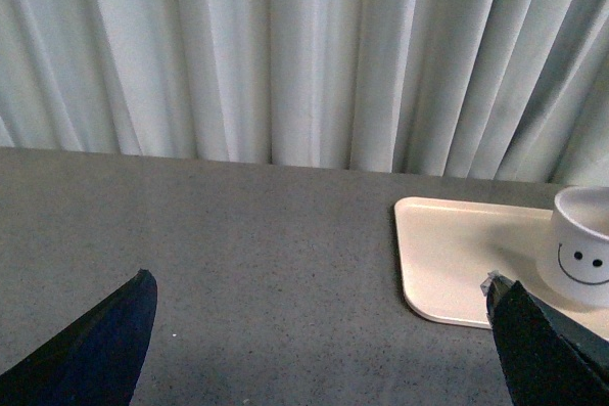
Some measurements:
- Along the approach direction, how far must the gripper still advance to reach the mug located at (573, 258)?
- about 21.7 centimetres
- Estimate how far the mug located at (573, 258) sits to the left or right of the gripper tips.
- 26.0 centimetres to the right
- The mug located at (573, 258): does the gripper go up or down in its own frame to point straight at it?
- down
